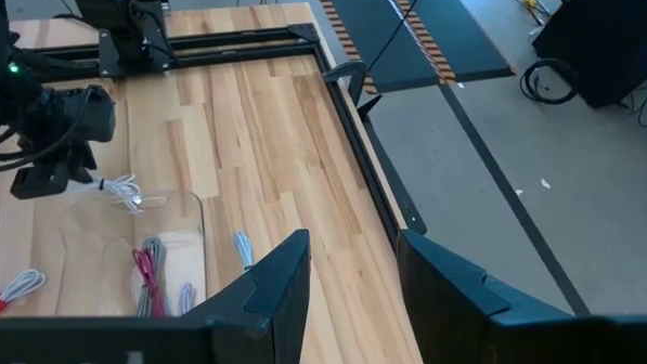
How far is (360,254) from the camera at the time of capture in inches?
22.60

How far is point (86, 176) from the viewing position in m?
0.497

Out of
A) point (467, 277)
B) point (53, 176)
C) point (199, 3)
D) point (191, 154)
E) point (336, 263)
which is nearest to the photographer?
point (467, 277)

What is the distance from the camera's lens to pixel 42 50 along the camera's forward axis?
68.8 cm

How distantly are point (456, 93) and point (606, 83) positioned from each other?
896mm

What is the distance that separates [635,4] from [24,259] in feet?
8.748

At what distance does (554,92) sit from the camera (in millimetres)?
2182

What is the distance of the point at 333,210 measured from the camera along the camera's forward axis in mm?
608

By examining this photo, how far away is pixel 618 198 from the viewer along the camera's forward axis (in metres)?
1.830

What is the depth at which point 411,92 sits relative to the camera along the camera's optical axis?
2021 millimetres

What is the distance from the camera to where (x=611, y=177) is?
1898mm

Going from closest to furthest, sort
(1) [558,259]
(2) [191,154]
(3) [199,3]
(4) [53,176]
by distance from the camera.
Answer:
(4) [53,176] < (2) [191,154] < (1) [558,259] < (3) [199,3]

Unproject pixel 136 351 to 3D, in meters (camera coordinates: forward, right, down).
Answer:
(0.036, -0.019, 0.018)

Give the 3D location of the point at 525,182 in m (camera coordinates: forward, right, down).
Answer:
(1.798, 1.030, 0.003)

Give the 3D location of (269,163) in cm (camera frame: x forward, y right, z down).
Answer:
(63.8, -9.7, -3.4)

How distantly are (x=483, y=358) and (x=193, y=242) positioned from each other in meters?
0.542

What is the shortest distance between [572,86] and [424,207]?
1.426 metres

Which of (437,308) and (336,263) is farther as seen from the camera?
(336,263)

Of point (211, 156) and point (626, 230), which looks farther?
point (626, 230)

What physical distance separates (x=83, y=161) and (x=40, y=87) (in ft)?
0.385

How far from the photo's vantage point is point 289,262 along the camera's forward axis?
3.13 inches

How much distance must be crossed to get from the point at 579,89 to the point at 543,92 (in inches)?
10.15

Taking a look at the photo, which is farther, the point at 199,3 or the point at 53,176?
the point at 199,3
